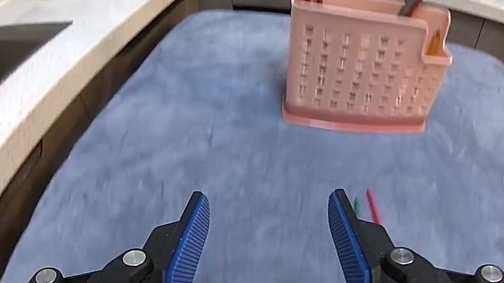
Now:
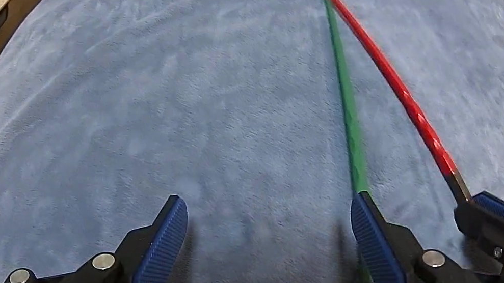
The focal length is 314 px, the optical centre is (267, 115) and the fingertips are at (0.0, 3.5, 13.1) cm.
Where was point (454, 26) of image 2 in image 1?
[462, 236]
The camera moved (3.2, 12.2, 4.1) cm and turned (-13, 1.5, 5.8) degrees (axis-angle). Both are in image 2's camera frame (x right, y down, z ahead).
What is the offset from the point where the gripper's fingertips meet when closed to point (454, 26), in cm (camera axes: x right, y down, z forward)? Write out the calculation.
Same point in image 1: (462, 236)
Lens distortion: too large to triangulate
Estimated depth ≈ 23.6 cm
Right of the camera ≈ 16.7 cm
Down from the camera ≈ -7.9 cm
From the fingertips = (right, down, depth) − fingertips = (16.7, -7.9, 23.6) − (0.0, 3.5, 13.1) = (16.7, -11.4, 10.5) cm
Between the fingers? no
